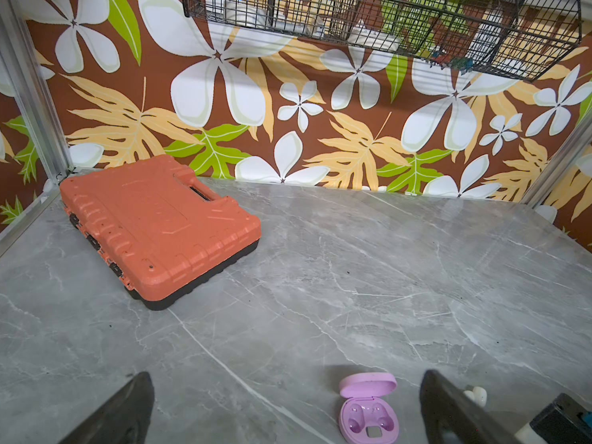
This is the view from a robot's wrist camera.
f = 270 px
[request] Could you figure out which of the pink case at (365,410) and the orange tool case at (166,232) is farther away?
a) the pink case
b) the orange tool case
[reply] b
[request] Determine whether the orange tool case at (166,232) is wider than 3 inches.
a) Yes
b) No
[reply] a
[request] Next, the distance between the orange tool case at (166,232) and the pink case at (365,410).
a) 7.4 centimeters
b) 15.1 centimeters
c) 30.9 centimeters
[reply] c
